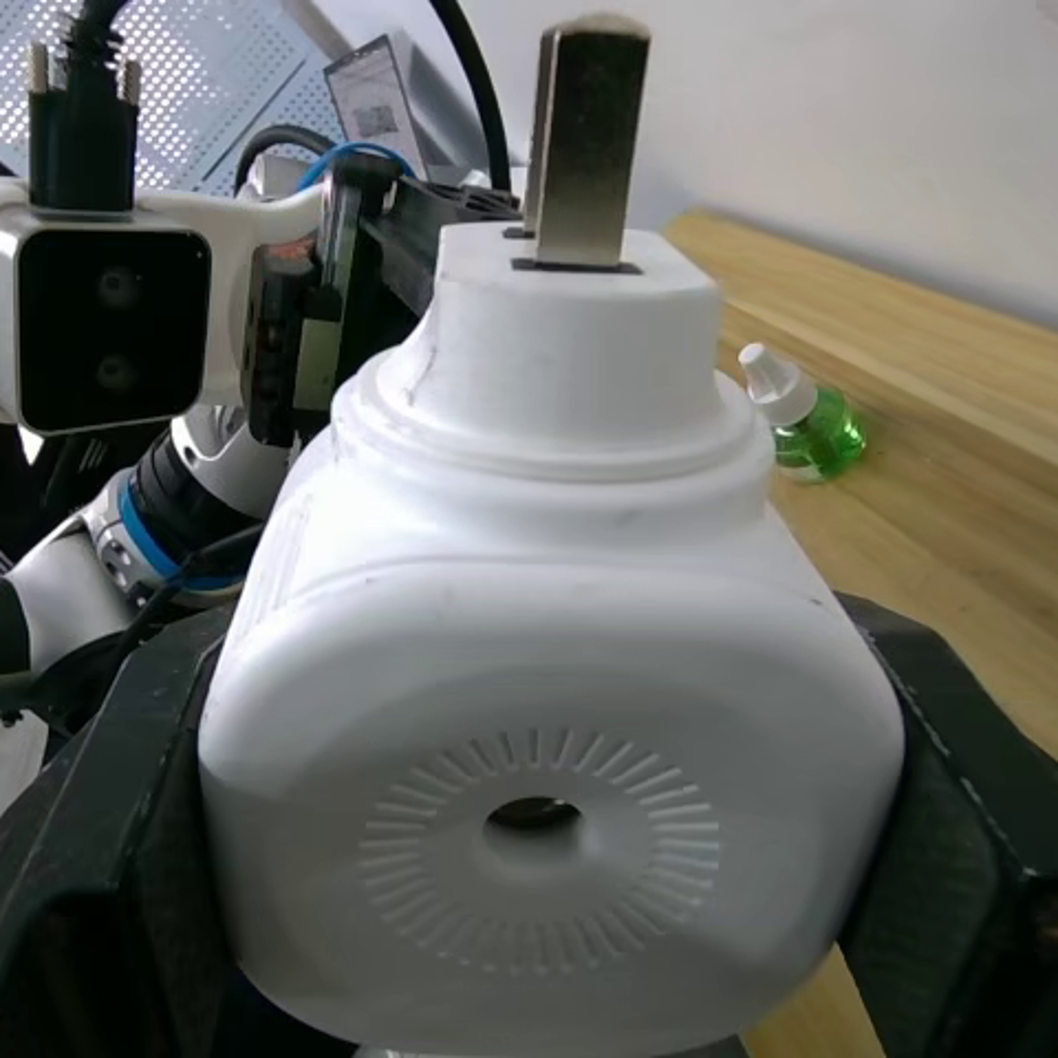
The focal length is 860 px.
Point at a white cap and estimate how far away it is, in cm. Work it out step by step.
Position in the image: (781, 391)
Edge pixels: (741, 351), (805, 415)
Apparent span = sqrt((805 - 741)**2 + (415 - 351)**2) = 91 px
Real span ~ 4.3 cm
Distance from the camera = focal length * real span / apparent span = 860 * 4.3 / 91 = 40.6 cm
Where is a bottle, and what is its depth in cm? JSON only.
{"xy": [821, 439], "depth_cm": 41.4}
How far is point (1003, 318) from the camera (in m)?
0.405
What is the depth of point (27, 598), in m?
0.338
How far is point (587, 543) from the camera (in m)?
0.063
